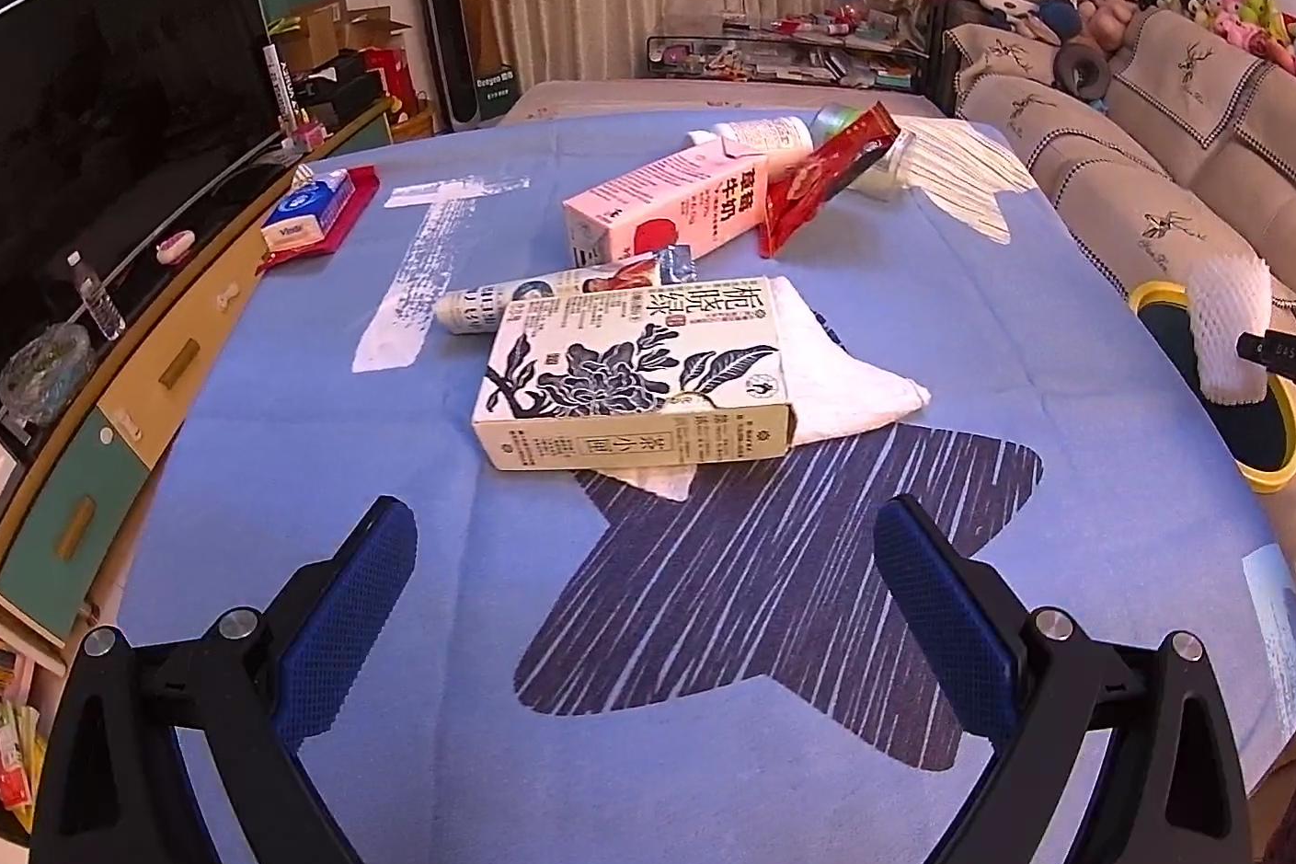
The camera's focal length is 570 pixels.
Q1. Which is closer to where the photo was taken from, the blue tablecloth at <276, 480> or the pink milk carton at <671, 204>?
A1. the blue tablecloth

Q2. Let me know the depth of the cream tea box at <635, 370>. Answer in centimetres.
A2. 20.9 centimetres

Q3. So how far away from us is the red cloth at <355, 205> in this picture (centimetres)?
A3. 39.8 centimetres

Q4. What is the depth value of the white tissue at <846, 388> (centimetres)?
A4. 23.3 centimetres

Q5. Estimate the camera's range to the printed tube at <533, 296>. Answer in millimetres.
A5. 259 millimetres

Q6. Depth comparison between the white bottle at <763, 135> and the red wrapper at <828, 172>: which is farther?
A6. the white bottle

